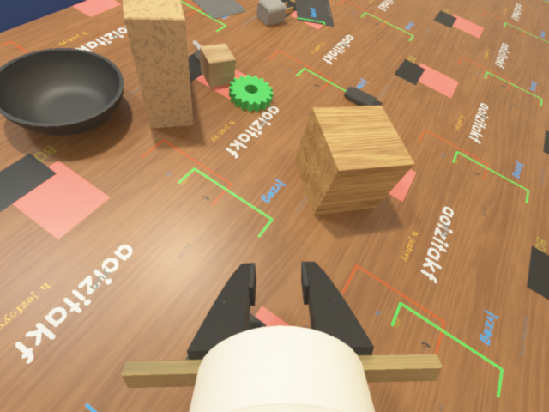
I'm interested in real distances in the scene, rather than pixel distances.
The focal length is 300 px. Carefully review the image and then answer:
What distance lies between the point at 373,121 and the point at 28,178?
27.0 cm

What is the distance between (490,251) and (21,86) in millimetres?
431

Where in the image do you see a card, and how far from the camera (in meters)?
(314, 12), 0.437 meters

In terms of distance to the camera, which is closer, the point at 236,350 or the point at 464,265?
the point at 236,350

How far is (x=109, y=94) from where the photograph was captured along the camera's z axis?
276mm

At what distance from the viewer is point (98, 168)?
0.245 meters

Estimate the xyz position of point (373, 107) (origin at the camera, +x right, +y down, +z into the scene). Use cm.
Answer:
(8.1, -8.0, 24.7)

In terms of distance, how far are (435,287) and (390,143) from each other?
0.120m

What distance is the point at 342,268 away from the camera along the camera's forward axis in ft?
0.774

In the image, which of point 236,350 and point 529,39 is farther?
point 529,39

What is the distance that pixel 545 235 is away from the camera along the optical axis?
11.42 inches

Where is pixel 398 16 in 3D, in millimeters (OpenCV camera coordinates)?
(197, -300, 478)

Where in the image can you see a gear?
(251, 87)

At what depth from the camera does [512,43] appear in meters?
0.499

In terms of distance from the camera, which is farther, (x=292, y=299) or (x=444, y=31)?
(x=444, y=31)

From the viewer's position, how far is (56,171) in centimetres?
23.7

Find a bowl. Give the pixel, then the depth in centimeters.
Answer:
(60, 91), 27.4 centimeters

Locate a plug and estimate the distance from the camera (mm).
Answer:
(360, 97), 341 mm

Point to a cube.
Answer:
[350, 158]

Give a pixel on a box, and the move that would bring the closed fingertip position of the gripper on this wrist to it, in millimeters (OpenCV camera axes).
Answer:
[160,59], offset (-86, -146, 49)

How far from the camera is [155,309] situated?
0.649 ft

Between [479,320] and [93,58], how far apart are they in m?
0.392

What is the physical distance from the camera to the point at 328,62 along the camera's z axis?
37.9cm
